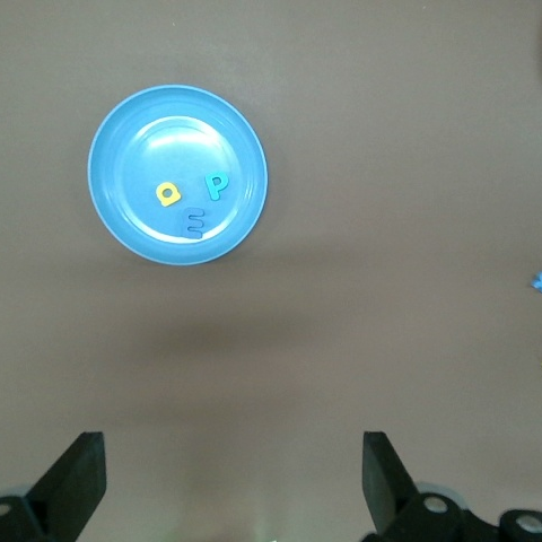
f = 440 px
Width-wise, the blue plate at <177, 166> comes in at 19.7 cm.
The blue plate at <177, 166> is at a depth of 50.1 cm.
